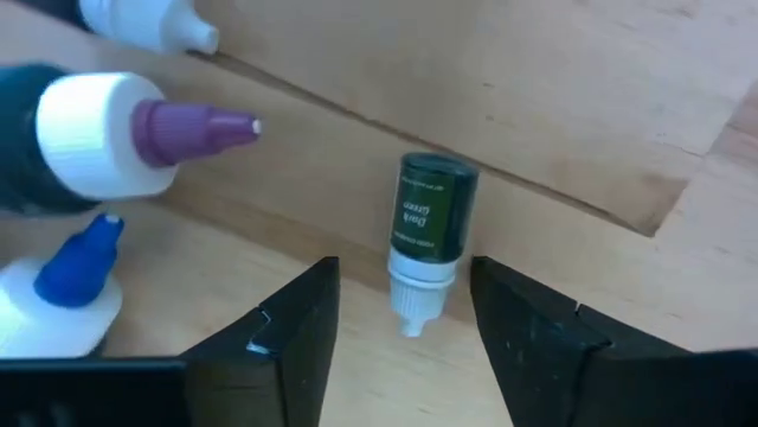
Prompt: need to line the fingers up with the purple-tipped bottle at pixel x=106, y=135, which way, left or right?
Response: left

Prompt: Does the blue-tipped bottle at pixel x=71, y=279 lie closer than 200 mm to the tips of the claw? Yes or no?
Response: Yes.

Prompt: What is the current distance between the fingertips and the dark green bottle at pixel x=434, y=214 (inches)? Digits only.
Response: 1.1

